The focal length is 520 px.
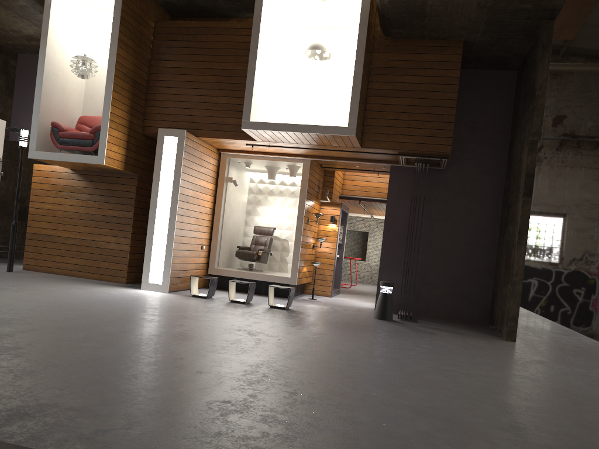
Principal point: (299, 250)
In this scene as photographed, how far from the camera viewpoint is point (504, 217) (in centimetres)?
982

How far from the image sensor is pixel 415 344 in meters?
7.01

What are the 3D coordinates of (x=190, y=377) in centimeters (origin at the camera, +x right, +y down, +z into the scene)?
(-87, 102, 414)

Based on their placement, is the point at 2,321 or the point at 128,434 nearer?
the point at 128,434

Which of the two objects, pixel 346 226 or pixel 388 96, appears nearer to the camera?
pixel 388 96

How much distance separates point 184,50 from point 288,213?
14.5 feet

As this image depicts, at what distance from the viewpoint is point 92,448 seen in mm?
2629

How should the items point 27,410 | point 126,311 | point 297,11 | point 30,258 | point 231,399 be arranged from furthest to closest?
point 30,258
point 297,11
point 126,311
point 231,399
point 27,410

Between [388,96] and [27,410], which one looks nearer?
[27,410]

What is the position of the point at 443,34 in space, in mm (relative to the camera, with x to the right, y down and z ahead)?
(2497, -3746, 8973)

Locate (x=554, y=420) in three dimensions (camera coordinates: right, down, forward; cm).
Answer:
(201, 133, 407)

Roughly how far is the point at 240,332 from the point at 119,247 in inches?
204

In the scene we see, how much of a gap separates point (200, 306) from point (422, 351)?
3657mm

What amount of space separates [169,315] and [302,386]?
336 cm

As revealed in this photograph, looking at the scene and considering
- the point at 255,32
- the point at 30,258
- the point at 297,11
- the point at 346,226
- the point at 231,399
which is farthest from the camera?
the point at 346,226

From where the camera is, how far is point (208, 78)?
33.3 feet

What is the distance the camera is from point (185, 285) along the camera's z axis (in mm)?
10462

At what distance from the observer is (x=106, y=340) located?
5.13 metres

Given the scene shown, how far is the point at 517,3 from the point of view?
768 cm

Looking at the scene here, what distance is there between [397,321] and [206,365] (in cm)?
534

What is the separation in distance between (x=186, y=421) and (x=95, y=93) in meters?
9.42

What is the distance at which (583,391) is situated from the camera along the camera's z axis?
17.1ft

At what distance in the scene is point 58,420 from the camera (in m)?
2.94
